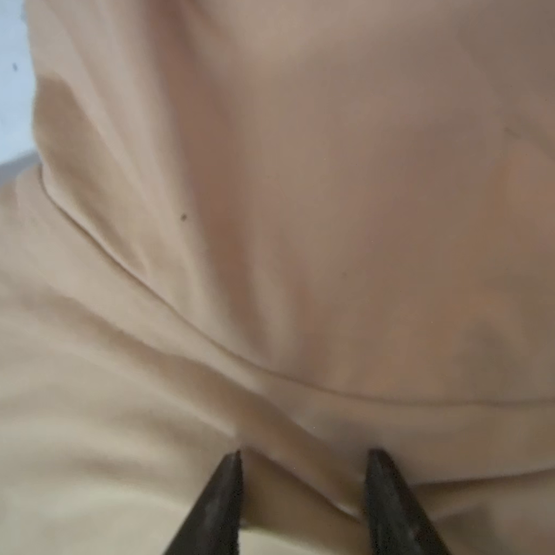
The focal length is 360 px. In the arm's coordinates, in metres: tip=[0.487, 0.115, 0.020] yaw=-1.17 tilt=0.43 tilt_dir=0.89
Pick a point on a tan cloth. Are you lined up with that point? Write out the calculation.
Tan cloth: pixel (362, 224)
Spot straight below the gripper: (302, 467)
Error right in the picture ≈ 0.015 m
Error up in the picture ≈ 0.060 m
Picture right, in the arm's axes = (cos(yaw), sin(yaw)) = (cos(-1.17), sin(-1.17)) = (0.390, -0.921)
Picture up, in the arm's axes = (-sin(yaw), cos(yaw)) = (0.921, 0.390)
Move = error right × picture right + error up × picture up = 0.015 × (0.390, -0.921) + 0.060 × (0.921, 0.390) = (0.061, 0.010) m
Goal = tip + move = (0.487, 0.115) + (0.061, 0.010) = (0.548, 0.125) m
Distance to move = √(0.061² + 0.010²) = 0.062 m
Lined up (within 0.02 m)? 0.062 ≥ 0.02, so no
